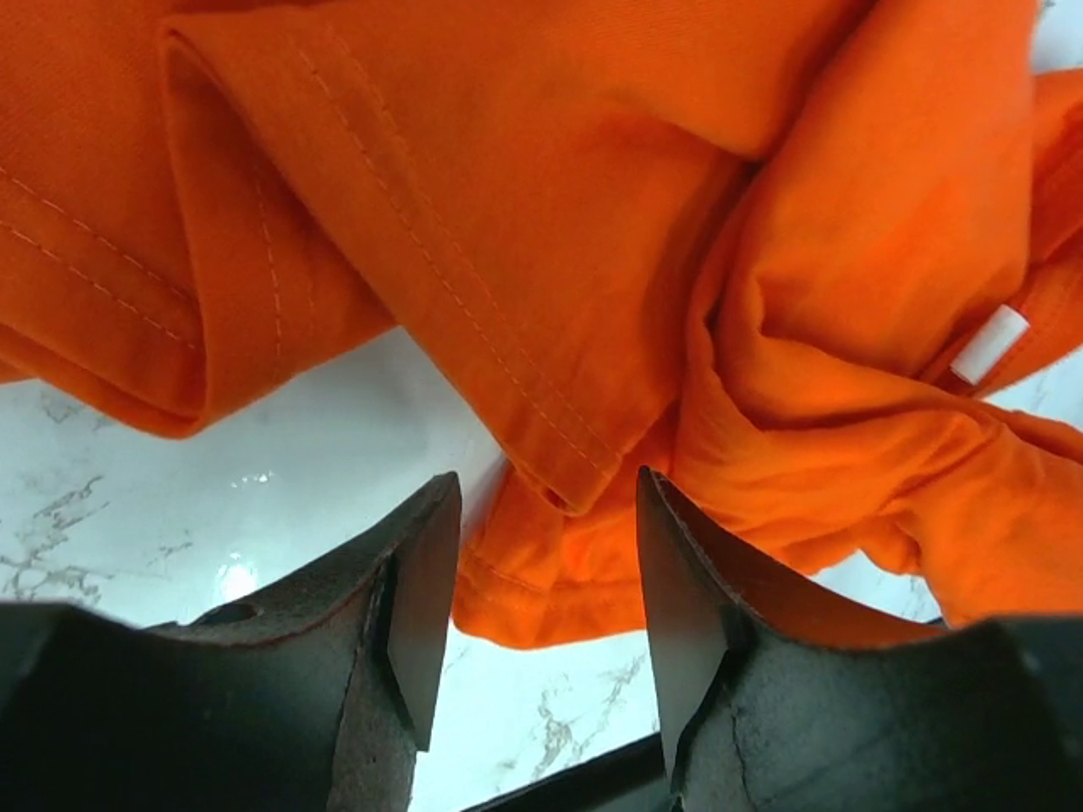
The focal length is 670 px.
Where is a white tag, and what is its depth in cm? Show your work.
Location: (1006, 325)
Endpoints: (961, 378), (1017, 313)
Apparent size = √((1017 - 961)² + (378 - 313)²) = 86 px
Physical size ≈ 2.7 cm
Distance = focal length · physical size / apparent size = 670 · 2.7 / 86 = 21.0 cm
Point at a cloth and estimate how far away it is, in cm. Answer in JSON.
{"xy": [701, 241], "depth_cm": 15.6}
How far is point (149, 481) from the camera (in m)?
0.128
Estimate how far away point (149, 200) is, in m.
0.098
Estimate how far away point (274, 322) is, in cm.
10.1
